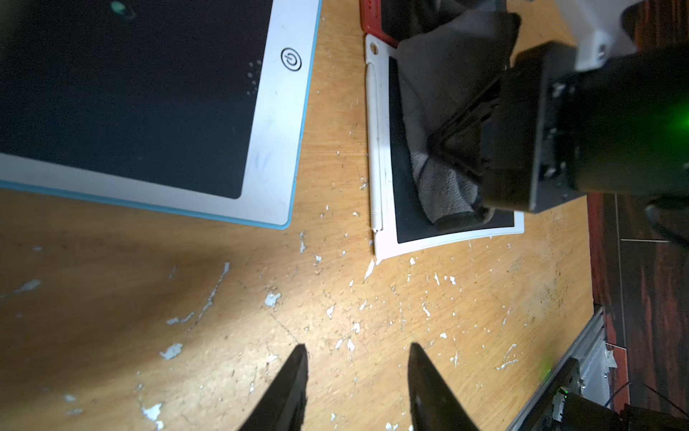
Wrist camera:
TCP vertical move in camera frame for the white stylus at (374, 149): up
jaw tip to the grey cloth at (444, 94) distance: 0.169 meters
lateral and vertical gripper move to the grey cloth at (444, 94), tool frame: 0.067 meters to the right / 0.084 meters up
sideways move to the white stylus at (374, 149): 0.017 meters to the right
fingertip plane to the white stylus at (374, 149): 0.123 meters
